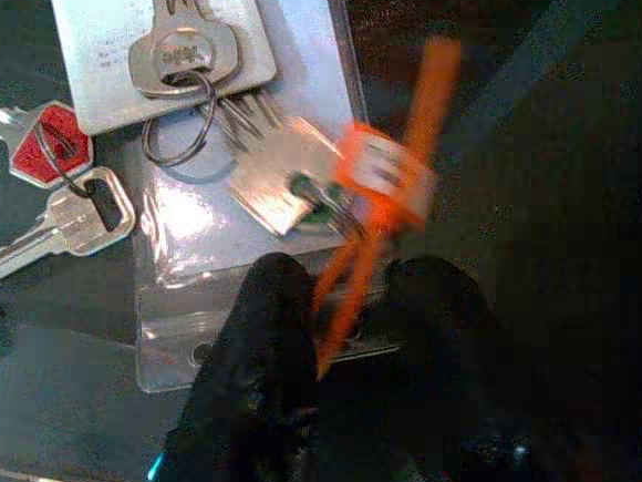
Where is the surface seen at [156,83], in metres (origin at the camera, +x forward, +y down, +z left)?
(0.104, -0.037, 0.039)

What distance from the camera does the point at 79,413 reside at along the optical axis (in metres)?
0.11

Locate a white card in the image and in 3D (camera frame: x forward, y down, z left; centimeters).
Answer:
(132, 41), at (10.7, -4.8, 4.6)

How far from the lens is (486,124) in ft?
0.36

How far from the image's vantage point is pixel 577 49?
113 mm

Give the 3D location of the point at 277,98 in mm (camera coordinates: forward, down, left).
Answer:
(112, -36, 11)

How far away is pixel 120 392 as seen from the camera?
11.1 centimetres

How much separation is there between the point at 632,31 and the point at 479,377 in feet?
0.34

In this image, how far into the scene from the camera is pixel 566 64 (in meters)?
0.11

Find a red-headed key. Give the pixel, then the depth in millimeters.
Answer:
[42,140], 111 millimeters

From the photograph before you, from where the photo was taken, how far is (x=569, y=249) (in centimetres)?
10.8

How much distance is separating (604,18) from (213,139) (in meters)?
0.10

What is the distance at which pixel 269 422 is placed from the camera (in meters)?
0.06

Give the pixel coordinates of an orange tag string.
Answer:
(391,207)

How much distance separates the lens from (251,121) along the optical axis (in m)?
0.11

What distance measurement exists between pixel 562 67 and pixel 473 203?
0.04 m
